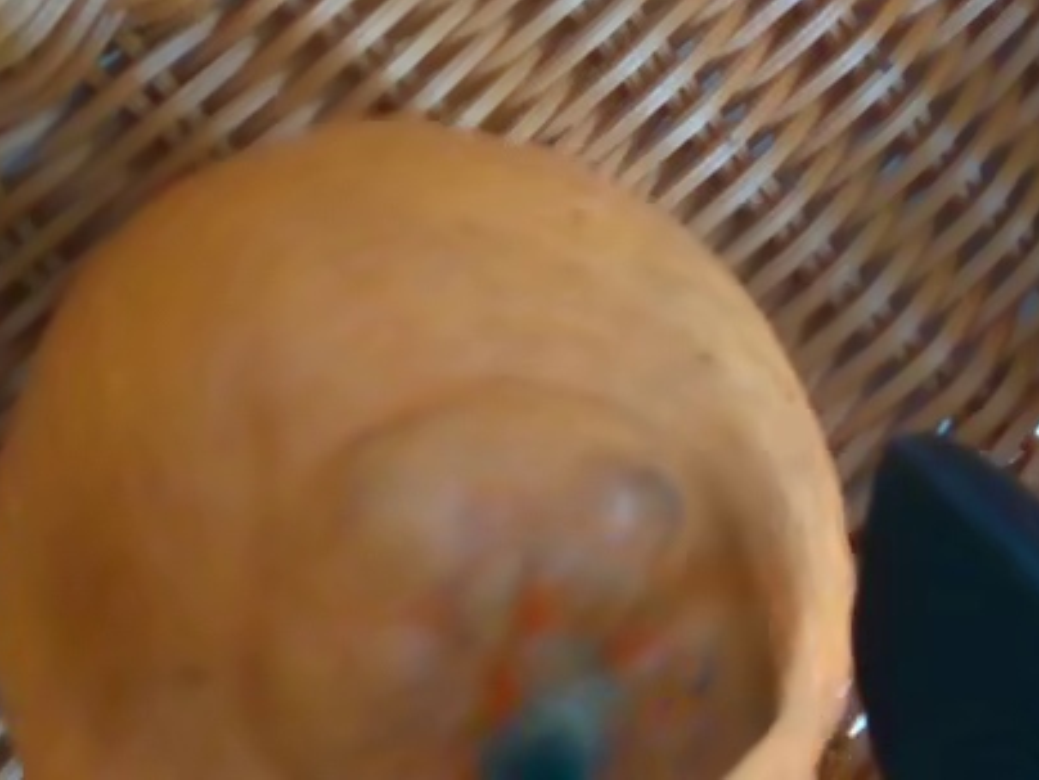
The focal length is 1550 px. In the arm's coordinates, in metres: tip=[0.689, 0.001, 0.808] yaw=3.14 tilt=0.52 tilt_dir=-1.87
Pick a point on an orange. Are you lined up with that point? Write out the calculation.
Orange: pixel (410, 446)
Spot straight below the gripper: (414, 552)
Offset right in the picture ≈ -0.003 m
Offset up in the picture ≈ 0.009 m
Picture right, in the arm's axes = (cos(yaw), sin(yaw)) = (cos(3.14), sin(3.14)) = (-1.000, 0.002)
Picture up, in the arm's axes = (-sin(yaw), cos(yaw)) = (-0.002, -1.000)
Move = offset right · picture right + offset up · picture up = -0.003 · (-1.000, 0.002) + 0.009 · (-0.002, -1.000) = (0.003, -0.009) m
Goal = tip + move = (0.689, 0.001) + (0.003, -0.009) = (0.692, -0.008) m
Length of the move = √(0.003² + (-0.009)²) = 0.009 m
Lined up (within 0.02 m)? 0.009 < 0.02, so yes
